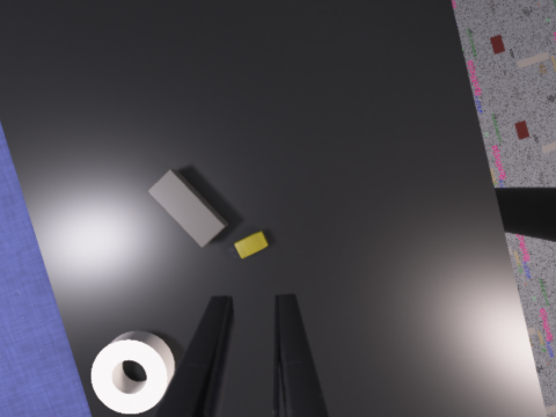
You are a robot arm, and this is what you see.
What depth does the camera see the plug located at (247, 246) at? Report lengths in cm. 29.2 centimetres
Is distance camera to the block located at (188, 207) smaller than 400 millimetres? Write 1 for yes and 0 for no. 1
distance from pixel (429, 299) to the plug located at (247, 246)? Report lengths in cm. 17.7 centimetres
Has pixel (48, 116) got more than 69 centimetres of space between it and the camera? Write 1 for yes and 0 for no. 0
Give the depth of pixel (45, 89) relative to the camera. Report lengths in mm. 297 millimetres
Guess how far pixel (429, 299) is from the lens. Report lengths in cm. 30.0 centimetres
